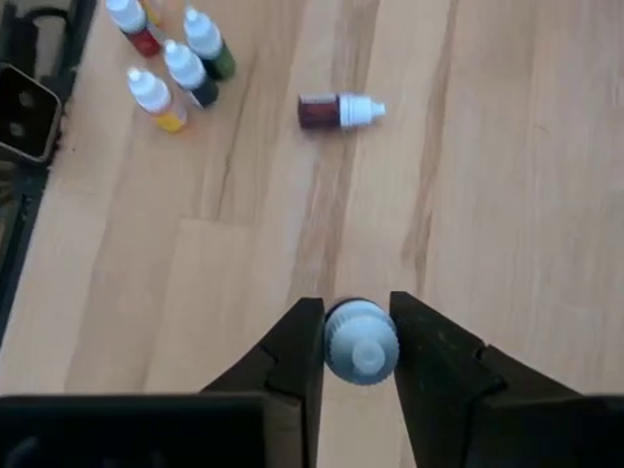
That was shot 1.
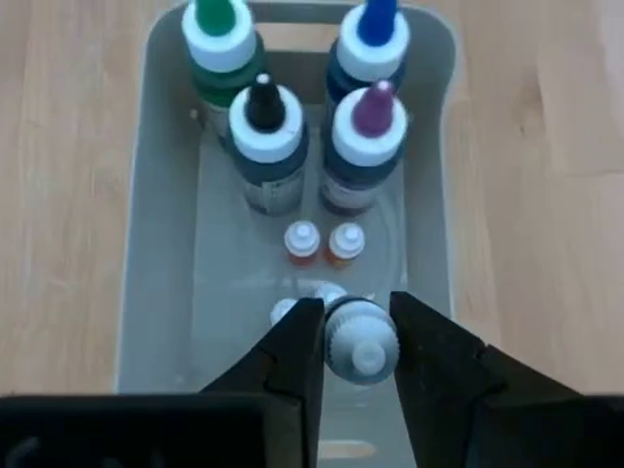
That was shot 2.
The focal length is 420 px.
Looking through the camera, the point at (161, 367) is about 194 mm away.
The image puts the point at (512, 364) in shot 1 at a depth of 67 mm.
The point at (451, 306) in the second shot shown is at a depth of 188 mm.
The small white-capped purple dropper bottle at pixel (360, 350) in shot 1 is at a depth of 85 mm.
